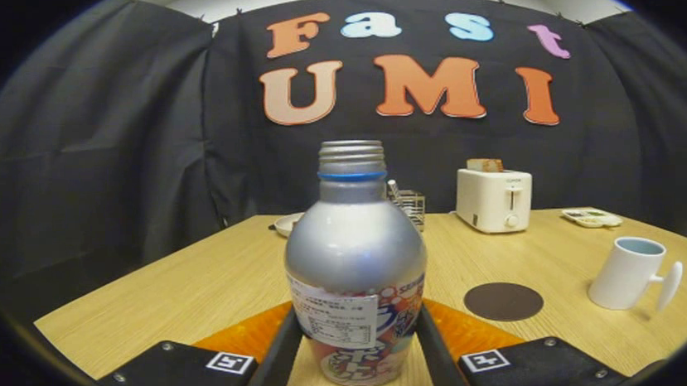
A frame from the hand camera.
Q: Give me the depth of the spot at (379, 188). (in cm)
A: The spot at (379, 188) sits about 10.8 cm away.
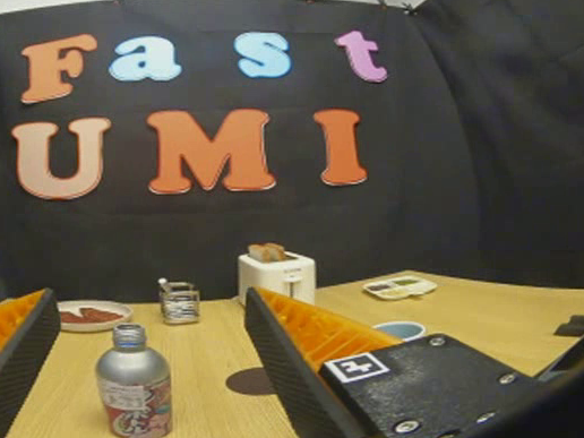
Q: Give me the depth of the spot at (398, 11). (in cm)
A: The spot at (398, 11) sits about 123.8 cm away.
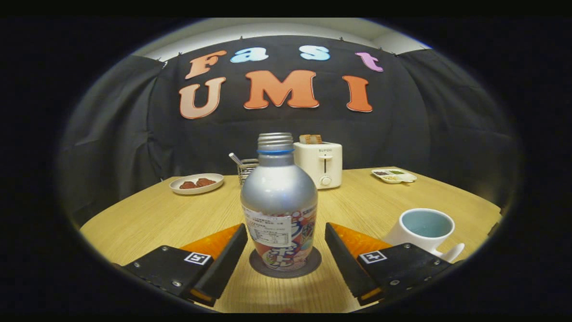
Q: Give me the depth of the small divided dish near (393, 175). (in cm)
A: The small divided dish near (393, 175) sits about 47.8 cm away.
